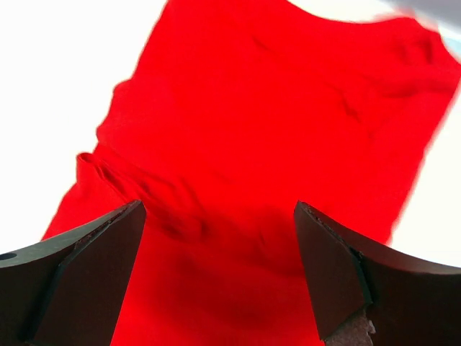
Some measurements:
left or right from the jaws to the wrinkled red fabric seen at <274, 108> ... Right
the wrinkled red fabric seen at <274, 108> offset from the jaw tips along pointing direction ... 11 centimetres
